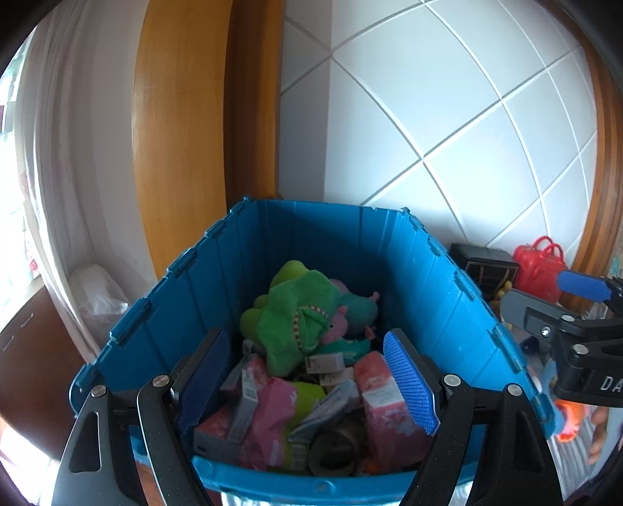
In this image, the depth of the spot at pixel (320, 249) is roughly 61.9 cm.
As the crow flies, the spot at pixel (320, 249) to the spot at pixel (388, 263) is 18.0 cm.
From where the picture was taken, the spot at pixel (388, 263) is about 59.0 cm away.
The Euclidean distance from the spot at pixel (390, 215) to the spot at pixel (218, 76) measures 55.1 cm.
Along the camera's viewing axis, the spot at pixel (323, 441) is 26.7 cm out.
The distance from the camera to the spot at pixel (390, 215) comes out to 56.7 cm.
